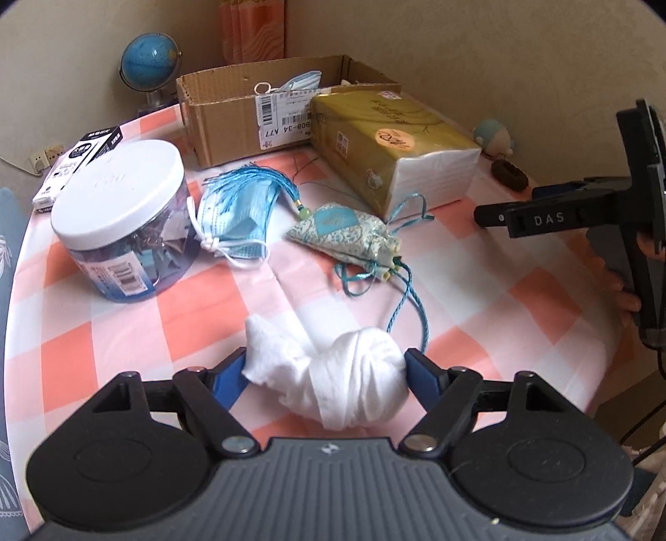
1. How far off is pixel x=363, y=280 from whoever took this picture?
0.201m
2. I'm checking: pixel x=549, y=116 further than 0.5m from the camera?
No
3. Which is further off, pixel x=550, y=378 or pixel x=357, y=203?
Pixel x=357, y=203
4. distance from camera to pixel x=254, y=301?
0.187m
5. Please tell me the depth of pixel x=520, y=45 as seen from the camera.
0.238m
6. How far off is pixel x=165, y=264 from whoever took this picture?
0.180m
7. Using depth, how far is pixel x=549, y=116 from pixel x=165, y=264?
0.416m
